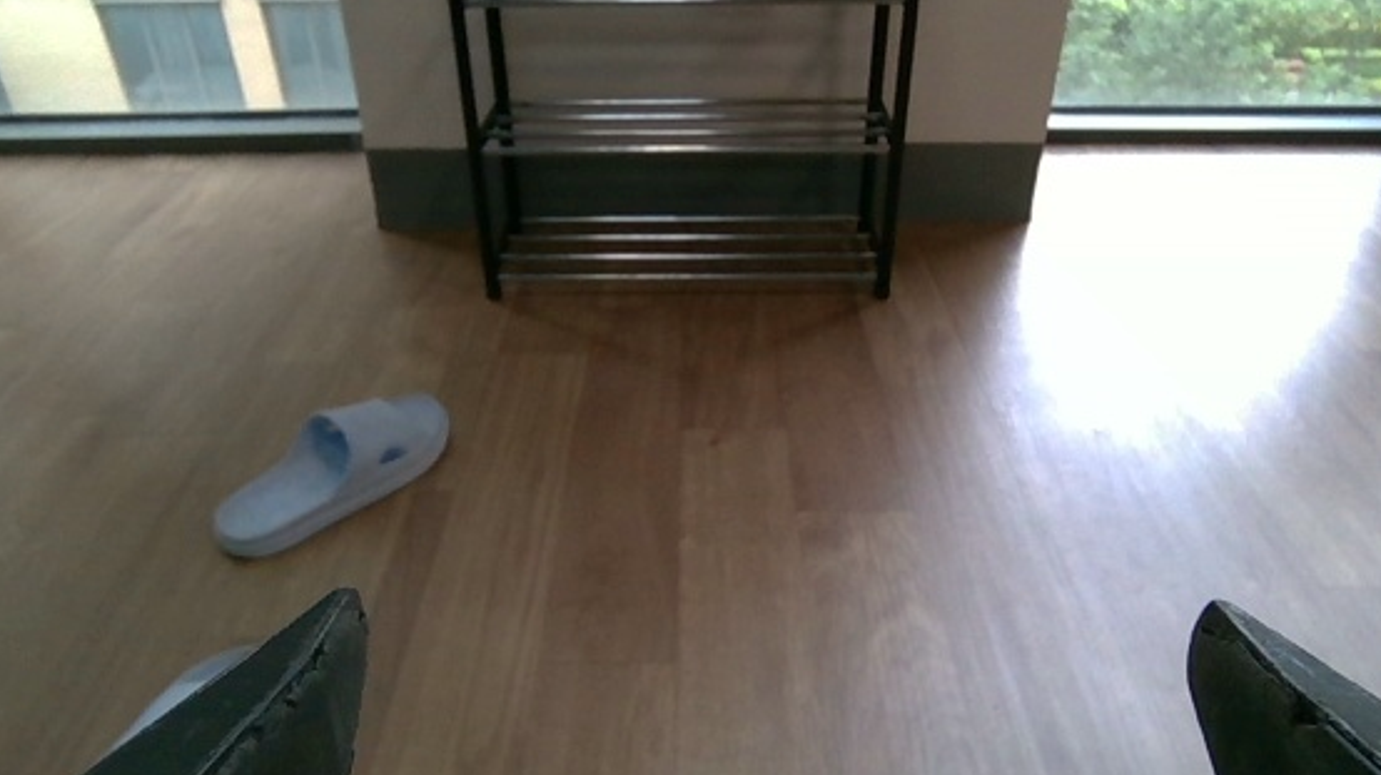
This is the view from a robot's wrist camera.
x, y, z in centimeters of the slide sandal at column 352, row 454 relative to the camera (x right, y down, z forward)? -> (-30.9, 4.6, 88.5)
